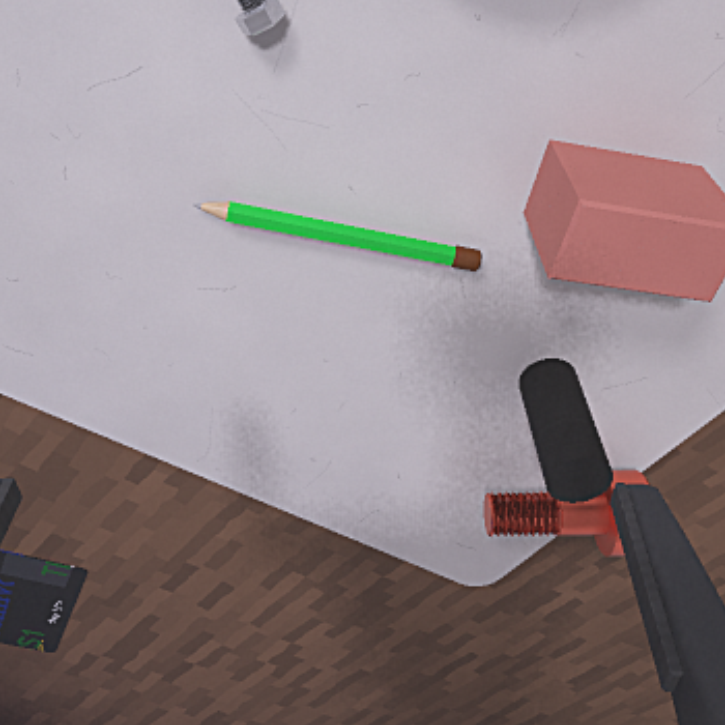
Comparing the card seen at (25, 601) with the pencil seen at (344, 235), the object at greater depth is the card.
The estimated depth of the cylinder seen at (564, 431) from the camera is 28.9 centimetres.
Comparing the spot at pixel (90, 320) and the spot at pixel (359, 560), the more distant object is the spot at pixel (359, 560).
